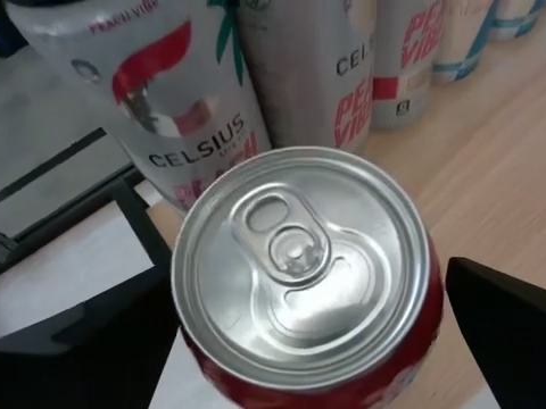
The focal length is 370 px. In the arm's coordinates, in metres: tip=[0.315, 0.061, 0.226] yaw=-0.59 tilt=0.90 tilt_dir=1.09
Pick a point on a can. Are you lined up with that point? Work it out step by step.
Can: pixel (307, 289)
Spot straight below the gripper: (313, 272)
Error right in the image: about 0.000 m
Error up in the image: about -0.016 m
Image right, in the arm's axes = (cos(yaw), sin(yaw)) = (cos(-0.59), sin(-0.59)) = (0.831, -0.556)
Image up, in the arm's axes = (-sin(yaw), cos(yaw)) = (0.556, 0.831)
Move = error right * image right + error up * image up = 0.000 * (0.831, -0.556) + (-0.016) * (0.556, 0.831) = (-0.009, -0.013) m
Goal = tip + move = (0.315, 0.061) + (-0.009, -0.013) = (0.306, 0.048) m
Distance to move = sqrt((-0.009)^2 + (-0.013)^2) = 0.016 m
Lined up (within 0.02 m)? 0.016 < 0.02, so yes
